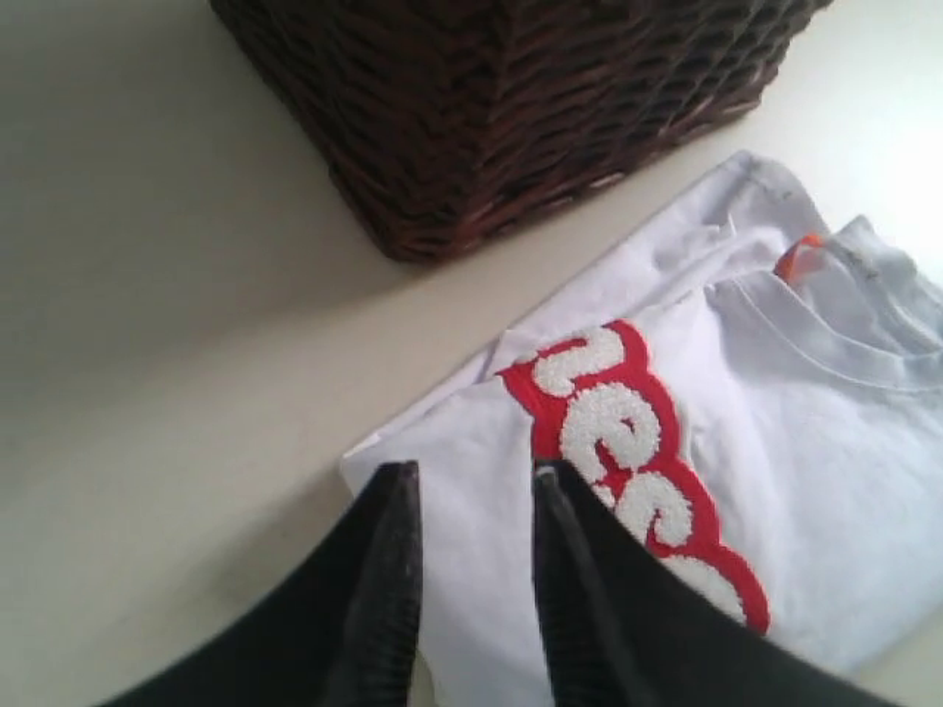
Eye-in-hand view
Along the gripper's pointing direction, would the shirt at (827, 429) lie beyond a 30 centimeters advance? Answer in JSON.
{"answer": false}
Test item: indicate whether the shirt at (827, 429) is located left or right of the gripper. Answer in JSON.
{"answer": "right"}
